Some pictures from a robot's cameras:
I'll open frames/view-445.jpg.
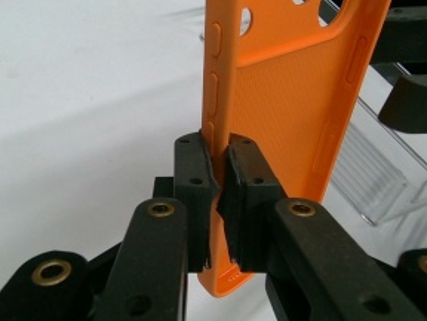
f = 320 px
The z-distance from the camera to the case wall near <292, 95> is 4.4 inches.
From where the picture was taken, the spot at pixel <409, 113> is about 4.7 inches away.
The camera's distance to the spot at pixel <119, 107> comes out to 9.7 inches.
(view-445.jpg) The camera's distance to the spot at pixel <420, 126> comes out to 4.8 inches.
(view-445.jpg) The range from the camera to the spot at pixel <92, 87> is 9.6 inches.
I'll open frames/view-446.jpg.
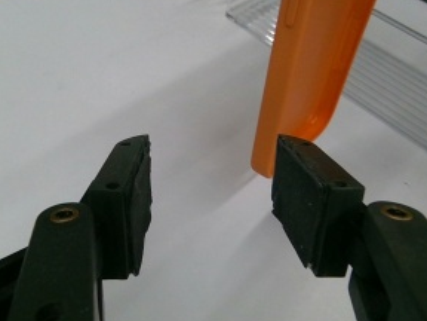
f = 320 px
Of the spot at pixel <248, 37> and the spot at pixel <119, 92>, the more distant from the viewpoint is the spot at pixel <248, 37>.
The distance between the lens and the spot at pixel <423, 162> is 10.4 inches.
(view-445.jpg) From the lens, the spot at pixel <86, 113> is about 9.0 inches away.
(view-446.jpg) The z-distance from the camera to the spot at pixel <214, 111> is 10.1 inches.
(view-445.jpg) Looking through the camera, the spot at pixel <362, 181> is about 12.4 inches away.
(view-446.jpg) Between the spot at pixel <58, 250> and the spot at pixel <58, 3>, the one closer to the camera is the spot at pixel <58, 250>.
